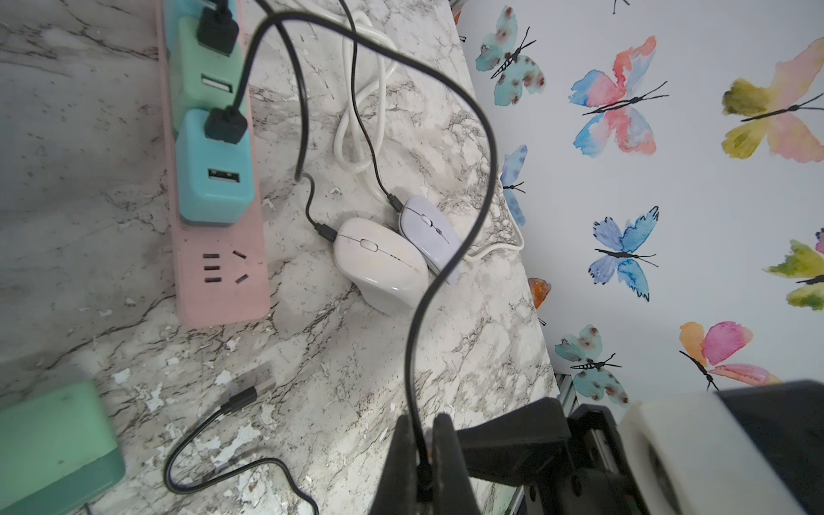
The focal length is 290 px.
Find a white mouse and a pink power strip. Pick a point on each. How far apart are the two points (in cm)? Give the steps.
White mouse: at (379, 260), depth ~ 25.3 cm
Pink power strip: at (221, 276), depth ~ 16.6 cm
Offset in the image plane ~ 8.0 cm
Depth offset = 25.3 - 16.6 = 8.7 cm
Total distance = sqrt(offset in the image plane**2 + depth offset**2) = sqrt(8.0**2 + 8.7**2) = 11.8 cm
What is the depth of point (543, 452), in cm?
13.5
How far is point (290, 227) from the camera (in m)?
0.227
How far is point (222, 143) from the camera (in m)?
0.136
